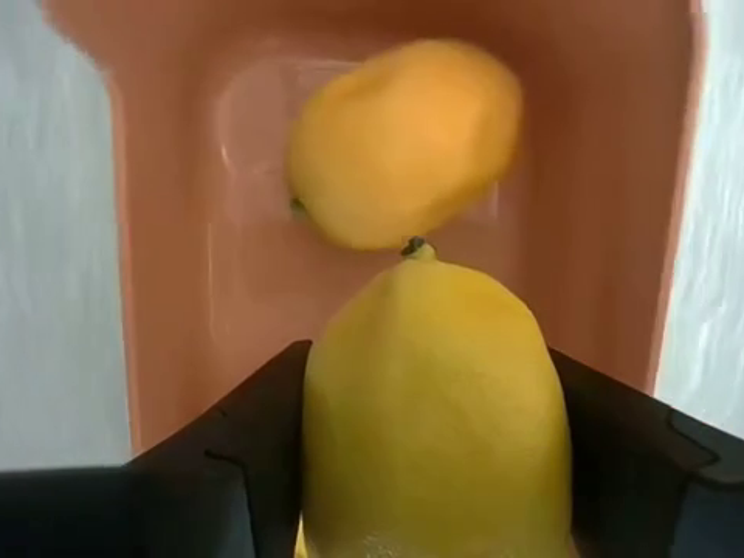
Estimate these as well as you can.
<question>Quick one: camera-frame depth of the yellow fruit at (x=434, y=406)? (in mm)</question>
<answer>roughly 73 millimeters</answer>
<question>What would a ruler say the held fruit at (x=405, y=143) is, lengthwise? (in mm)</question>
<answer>roughly 73 millimeters</answer>
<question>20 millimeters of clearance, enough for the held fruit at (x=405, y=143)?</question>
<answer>no</answer>
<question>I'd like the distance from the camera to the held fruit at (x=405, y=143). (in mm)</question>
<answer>roughly 135 millimeters</answer>
